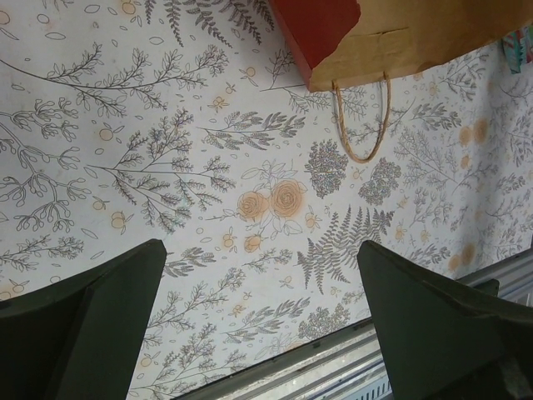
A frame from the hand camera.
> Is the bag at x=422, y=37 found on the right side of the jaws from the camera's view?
yes
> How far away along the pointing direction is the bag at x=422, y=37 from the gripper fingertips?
29.3 cm
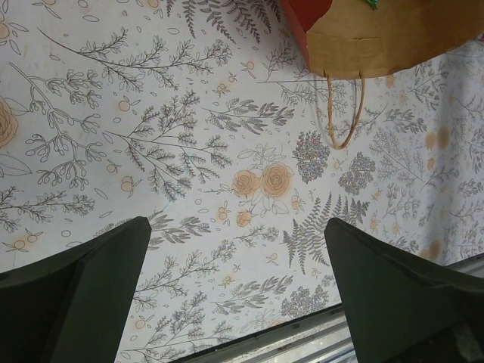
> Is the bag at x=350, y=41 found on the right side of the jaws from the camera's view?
yes
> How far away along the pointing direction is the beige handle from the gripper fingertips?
20.6 cm
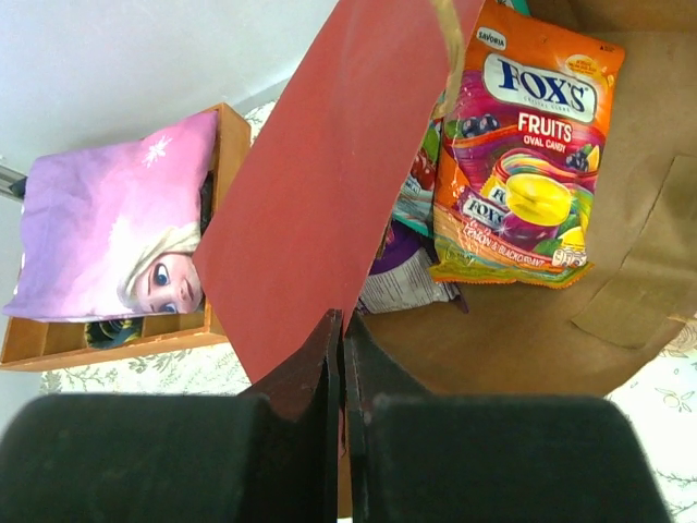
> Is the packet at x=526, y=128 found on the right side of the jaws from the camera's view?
yes
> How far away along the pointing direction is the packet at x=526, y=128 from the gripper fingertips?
15.4 cm
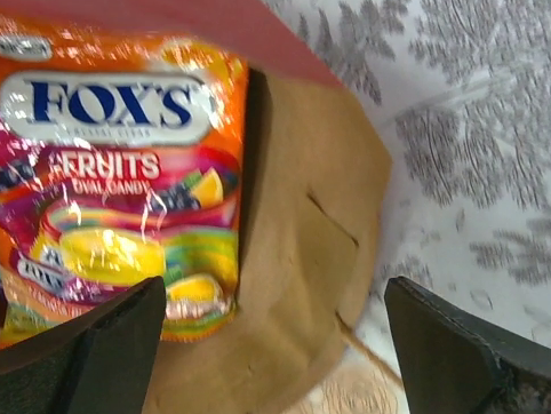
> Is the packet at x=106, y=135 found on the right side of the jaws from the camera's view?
no
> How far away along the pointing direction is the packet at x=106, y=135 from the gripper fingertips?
7.9 cm
